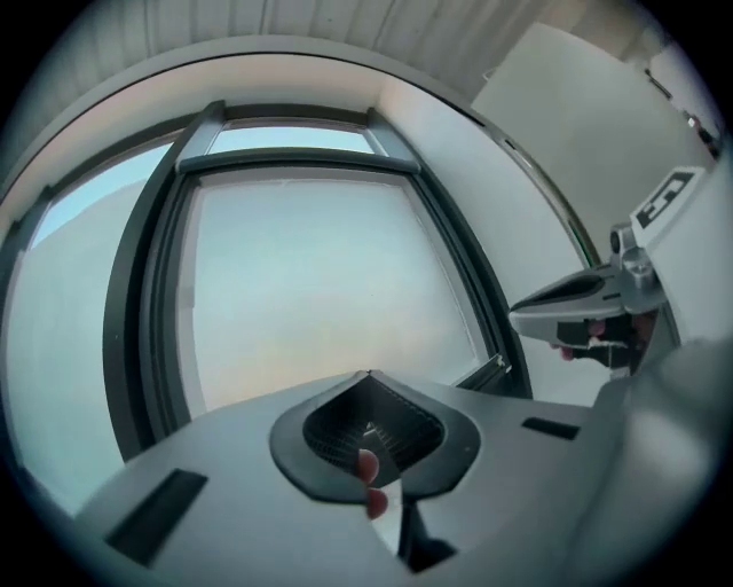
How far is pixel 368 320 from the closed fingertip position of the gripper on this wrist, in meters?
0.309

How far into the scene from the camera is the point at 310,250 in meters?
0.435

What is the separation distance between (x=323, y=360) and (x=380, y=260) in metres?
0.309

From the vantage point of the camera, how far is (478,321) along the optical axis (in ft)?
1.551

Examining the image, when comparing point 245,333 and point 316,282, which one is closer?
point 245,333

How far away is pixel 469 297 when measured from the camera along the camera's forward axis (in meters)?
0.492

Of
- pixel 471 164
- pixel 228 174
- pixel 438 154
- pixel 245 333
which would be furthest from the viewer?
pixel 438 154

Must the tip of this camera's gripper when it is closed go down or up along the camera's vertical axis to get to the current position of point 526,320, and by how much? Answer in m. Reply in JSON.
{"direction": "up", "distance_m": 0.030}

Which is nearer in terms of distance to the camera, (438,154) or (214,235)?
(214,235)

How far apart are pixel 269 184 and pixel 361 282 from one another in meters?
0.447

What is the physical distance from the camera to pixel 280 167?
0.443 meters

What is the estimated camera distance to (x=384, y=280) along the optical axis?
1.562 ft

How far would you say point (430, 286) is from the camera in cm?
52.5

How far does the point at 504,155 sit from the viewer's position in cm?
34.4

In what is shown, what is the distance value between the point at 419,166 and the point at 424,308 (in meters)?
0.577

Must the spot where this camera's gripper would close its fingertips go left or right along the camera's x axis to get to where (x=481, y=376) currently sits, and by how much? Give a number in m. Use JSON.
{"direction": "right", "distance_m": 0.307}

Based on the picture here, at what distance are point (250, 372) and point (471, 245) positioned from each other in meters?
0.685

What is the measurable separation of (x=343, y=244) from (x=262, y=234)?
0.220 meters

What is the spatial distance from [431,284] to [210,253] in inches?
24.70

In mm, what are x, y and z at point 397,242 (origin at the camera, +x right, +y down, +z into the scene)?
(101, -159, 548)

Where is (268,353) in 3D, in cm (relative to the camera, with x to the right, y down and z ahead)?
(-20.4, 13.0, 31.9)

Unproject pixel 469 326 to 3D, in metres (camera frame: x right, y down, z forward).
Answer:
(0.327, 0.113, 0.504)

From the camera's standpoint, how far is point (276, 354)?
0.323 meters

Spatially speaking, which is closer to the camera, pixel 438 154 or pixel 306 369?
pixel 306 369

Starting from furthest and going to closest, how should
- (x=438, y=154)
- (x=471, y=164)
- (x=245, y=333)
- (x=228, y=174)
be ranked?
1. (x=438, y=154)
2. (x=471, y=164)
3. (x=228, y=174)
4. (x=245, y=333)

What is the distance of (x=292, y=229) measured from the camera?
1.440ft

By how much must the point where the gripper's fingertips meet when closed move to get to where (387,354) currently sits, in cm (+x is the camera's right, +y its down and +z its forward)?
(4.2, 10.2, 29.3)
